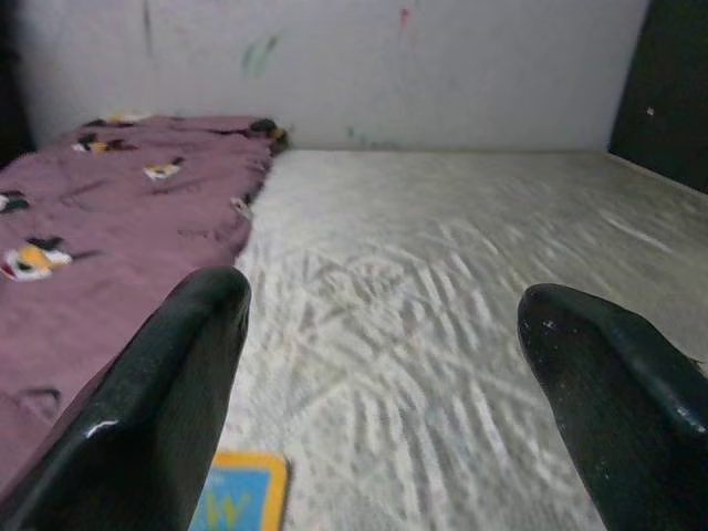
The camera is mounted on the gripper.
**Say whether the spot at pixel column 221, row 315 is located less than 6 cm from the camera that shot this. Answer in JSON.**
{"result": false}

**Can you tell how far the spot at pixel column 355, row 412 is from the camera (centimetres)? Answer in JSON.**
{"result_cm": 43}

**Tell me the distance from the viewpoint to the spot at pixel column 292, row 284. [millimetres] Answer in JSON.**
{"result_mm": 646}

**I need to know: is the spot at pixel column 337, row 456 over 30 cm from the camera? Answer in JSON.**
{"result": true}

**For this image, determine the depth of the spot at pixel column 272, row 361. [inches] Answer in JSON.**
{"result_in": 20}

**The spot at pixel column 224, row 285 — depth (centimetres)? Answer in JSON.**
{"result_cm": 9}

